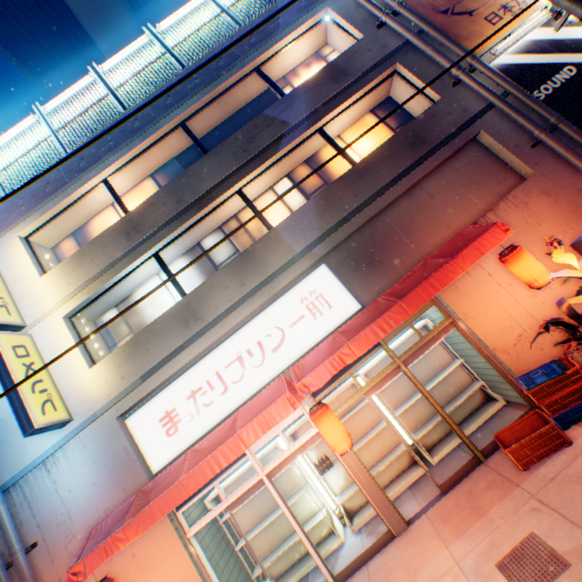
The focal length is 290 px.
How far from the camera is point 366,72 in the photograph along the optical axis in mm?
8078

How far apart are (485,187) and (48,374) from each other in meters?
11.6

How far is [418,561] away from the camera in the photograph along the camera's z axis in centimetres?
481

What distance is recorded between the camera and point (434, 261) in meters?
6.14

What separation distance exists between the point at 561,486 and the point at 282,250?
6.35m

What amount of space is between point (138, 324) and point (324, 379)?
5770mm

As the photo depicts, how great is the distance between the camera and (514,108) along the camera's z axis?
22.7ft

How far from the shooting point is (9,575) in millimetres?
6035

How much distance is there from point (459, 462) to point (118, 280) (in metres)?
9.26

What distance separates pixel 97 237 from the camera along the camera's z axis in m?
7.89

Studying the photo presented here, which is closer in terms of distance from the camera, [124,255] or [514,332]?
[514,332]

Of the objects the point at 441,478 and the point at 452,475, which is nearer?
the point at 452,475

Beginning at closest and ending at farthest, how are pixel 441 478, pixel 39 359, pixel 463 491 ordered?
pixel 463 491
pixel 441 478
pixel 39 359

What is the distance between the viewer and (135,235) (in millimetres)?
7766

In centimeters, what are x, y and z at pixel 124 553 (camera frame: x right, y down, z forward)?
(-348, 547, 606)

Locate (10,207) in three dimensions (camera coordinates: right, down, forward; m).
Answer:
(-8.19, -2.43, 8.50)

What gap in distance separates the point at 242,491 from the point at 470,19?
516 inches

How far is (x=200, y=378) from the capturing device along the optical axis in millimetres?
6930

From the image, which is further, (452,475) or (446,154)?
(446,154)

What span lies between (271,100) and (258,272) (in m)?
6.29

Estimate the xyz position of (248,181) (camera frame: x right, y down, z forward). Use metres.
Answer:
(-1.15, -2.99, 7.95)

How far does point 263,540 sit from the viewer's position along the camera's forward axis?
7457 millimetres

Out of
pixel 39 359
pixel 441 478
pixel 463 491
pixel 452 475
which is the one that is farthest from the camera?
pixel 39 359
